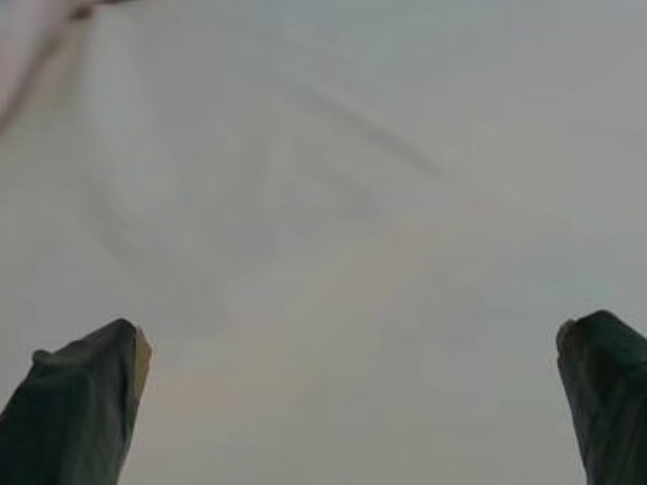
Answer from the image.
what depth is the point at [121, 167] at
Close to 35.6 cm.
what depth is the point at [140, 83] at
Close to 40.9 cm.
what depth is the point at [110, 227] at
Close to 32.5 cm.
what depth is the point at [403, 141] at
Close to 38.4 cm.
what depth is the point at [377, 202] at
Close to 35.0 cm.
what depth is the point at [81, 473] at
Close to 7.4 cm.
